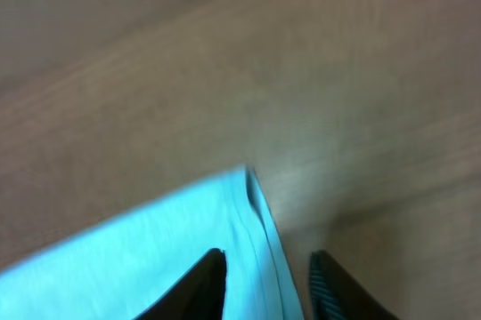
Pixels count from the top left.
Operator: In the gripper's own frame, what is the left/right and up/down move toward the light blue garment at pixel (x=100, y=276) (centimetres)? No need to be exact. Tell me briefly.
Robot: Shift 10 centimetres left and 7 centimetres down.
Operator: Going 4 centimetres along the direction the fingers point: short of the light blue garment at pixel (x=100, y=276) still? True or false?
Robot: true
